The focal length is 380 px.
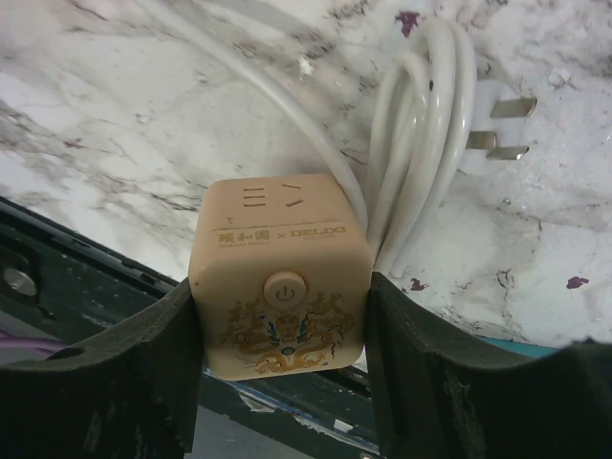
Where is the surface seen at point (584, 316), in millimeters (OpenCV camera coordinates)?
(149, 45, 201)

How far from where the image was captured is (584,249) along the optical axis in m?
0.179

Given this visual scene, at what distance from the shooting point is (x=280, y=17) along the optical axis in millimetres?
156

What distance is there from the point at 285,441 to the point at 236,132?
1.017 feet

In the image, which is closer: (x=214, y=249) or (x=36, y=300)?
(x=214, y=249)

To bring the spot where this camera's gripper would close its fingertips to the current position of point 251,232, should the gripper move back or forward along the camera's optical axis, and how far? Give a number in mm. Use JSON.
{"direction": "back", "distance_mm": 32}

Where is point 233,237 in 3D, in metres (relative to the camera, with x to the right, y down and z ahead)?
(-0.023, 0.002, 0.115)

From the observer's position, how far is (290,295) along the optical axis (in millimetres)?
113

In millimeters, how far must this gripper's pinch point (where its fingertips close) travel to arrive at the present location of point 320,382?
184

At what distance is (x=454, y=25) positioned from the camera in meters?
0.118

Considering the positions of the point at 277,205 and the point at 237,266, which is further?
the point at 277,205

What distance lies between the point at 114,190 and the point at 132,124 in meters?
0.053

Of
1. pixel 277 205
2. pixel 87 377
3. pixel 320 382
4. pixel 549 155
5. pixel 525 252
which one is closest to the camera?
pixel 87 377

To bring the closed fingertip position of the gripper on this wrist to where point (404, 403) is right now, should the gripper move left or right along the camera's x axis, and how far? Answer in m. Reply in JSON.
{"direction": "right", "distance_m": 0.031}

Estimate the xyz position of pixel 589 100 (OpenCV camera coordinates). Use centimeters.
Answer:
(11.0, -5.1, 14.5)

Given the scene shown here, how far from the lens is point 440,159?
130 mm

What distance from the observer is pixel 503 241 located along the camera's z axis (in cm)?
18.8

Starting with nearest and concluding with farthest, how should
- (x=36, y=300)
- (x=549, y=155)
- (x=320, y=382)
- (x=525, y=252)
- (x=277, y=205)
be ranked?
(x=277, y=205), (x=549, y=155), (x=525, y=252), (x=320, y=382), (x=36, y=300)

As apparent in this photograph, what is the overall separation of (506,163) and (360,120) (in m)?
0.068

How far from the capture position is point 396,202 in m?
0.156

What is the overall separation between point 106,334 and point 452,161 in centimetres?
11.9

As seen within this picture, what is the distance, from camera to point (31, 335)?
379 mm

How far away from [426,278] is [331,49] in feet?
0.431

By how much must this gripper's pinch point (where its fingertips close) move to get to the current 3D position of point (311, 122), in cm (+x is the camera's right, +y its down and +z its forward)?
(0.7, -6.7, 1.5)

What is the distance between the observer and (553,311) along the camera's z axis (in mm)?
204

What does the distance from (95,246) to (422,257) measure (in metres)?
0.234

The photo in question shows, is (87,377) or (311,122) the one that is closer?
(87,377)
